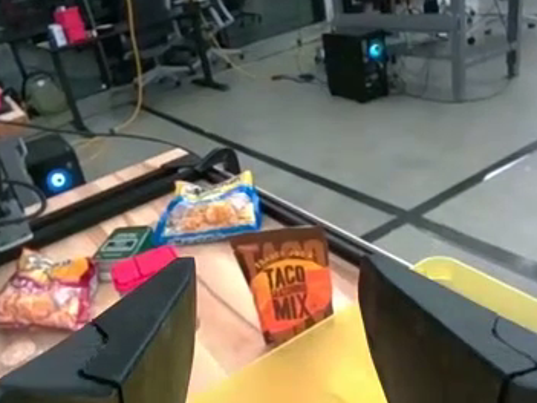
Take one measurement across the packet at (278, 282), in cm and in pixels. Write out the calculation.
Real size: about 6.9 cm
Opposite edges: (251, 292), (327, 265)
Size in the image = sqrt((327 - 251)^2 + (292 - 265)^2) = 81 px
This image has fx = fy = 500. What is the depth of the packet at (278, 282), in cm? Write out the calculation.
Depth = focal length * real size / size in the image = 500 * 6.9 / 81 = 42.6 cm
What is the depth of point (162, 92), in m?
5.104
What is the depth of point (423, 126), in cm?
302.0
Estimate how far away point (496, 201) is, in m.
2.159
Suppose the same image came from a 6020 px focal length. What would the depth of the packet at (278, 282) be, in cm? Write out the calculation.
Depth = focal length * real size / size in the image = 6020 * 6.9 / 81 = 512.8 cm
